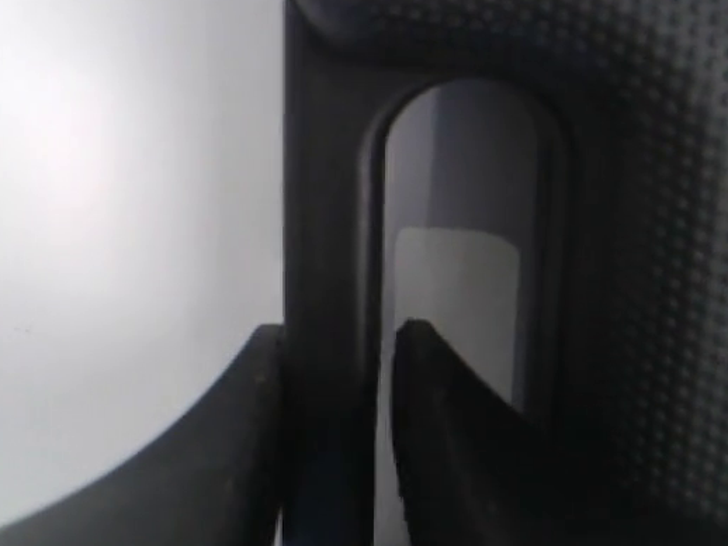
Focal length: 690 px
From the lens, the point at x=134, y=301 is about 14.4 centimetres away.
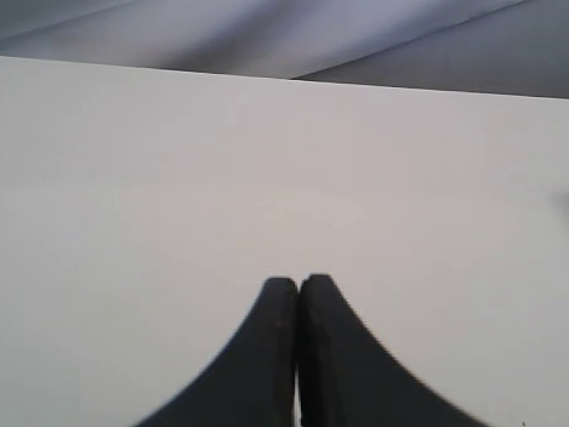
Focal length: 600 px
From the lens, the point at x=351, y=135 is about 57.7 centimetres away.
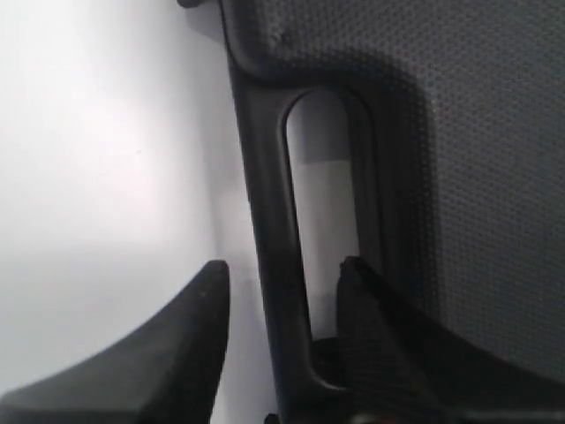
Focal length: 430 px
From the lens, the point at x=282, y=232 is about 12.9 centimetres away.
